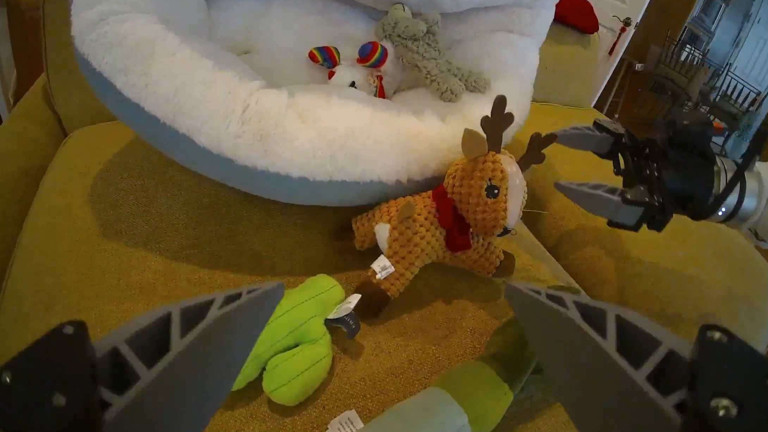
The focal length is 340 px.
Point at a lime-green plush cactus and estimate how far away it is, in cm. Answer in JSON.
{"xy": [292, 350], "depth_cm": 20.7}
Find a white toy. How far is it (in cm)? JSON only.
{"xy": [361, 73], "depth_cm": 35.9}
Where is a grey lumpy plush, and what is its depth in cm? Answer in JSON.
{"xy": [411, 34], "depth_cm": 35.0}
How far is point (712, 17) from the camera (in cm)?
266.7
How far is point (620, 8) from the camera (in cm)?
212.9
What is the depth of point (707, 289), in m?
0.41
